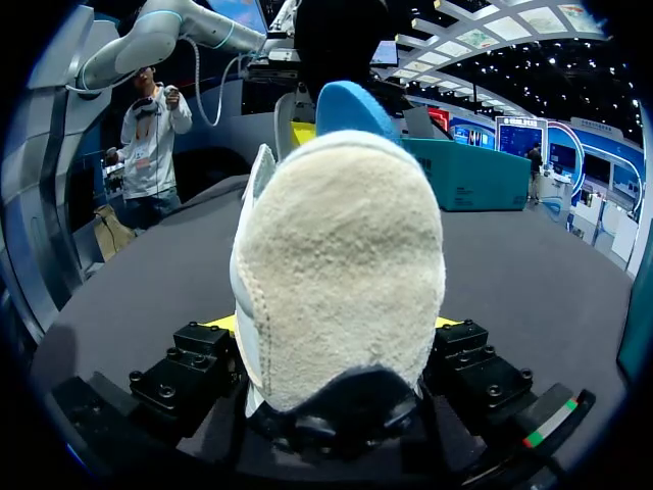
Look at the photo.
Question: Camera-to-spot at (396, 123) range? Use centimetres.
Answer: Approx. 242.8cm.

Question: The spot at (186, 203) — depth? Use centimetres.
Answer: Approx. 48.2cm.

Question: Say the depth of the spot at (428, 89). Use centimetres.
Answer: Approx. 413.8cm.

